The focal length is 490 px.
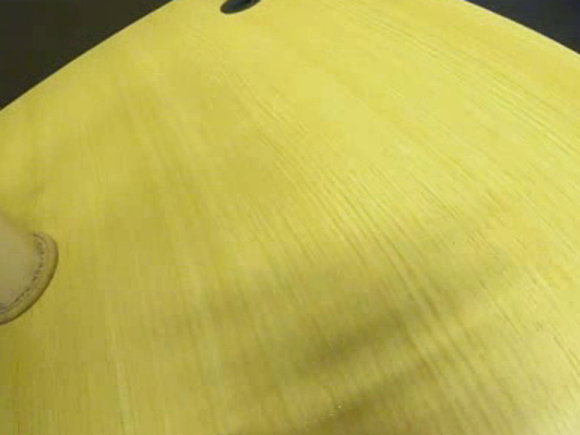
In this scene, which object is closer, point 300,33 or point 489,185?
point 489,185

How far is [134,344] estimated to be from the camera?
0.236m

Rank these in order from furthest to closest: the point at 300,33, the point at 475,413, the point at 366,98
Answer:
the point at 300,33 → the point at 366,98 → the point at 475,413

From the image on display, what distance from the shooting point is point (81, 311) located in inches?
10.43

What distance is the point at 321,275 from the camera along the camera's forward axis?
0.232m

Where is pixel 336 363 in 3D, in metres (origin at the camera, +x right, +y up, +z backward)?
(0.024, -0.068, -0.199)

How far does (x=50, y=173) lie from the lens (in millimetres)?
393

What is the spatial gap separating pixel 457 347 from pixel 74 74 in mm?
551

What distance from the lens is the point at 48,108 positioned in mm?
497

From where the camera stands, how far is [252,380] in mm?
204

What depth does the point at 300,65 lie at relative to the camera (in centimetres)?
36.1

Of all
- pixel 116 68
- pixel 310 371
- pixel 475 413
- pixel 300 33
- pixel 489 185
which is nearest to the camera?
pixel 475 413

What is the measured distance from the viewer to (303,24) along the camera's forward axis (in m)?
0.404

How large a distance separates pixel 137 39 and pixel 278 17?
0.200m

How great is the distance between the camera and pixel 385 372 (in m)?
0.189

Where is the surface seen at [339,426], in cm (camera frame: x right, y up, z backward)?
(2.7, -9.1, -17.9)

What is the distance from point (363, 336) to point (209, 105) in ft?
0.805

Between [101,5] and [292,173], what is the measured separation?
0.440 metres

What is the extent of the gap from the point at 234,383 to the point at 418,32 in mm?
300

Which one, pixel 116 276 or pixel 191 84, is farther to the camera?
pixel 191 84

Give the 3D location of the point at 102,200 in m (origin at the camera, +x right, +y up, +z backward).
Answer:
(-0.136, 0.015, -0.333)

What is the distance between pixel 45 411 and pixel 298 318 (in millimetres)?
149

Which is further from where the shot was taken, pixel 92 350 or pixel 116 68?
pixel 116 68
